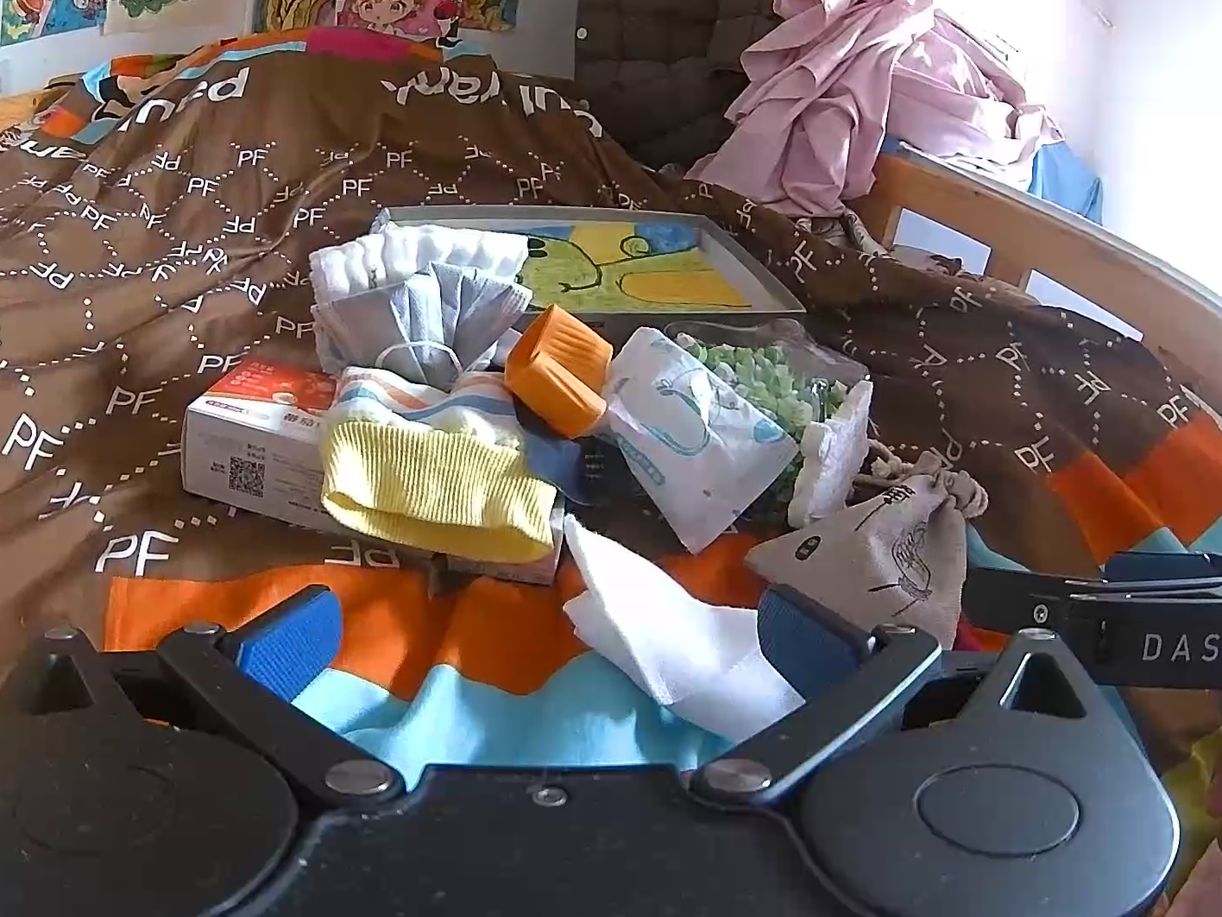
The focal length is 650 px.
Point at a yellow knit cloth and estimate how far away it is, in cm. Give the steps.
Location: (429, 489)
Opposite edges: (323, 468), (549, 513)
Apparent size = √((549 - 323)² + (513 - 468)²) = 230 px
Physical size ≈ 9.6 cm
Depth = focal length · physical size / apparent size = 650 · 9.6 / 230 = 27.1 cm
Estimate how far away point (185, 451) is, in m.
0.270
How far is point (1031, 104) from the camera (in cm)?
64.6
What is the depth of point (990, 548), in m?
0.300
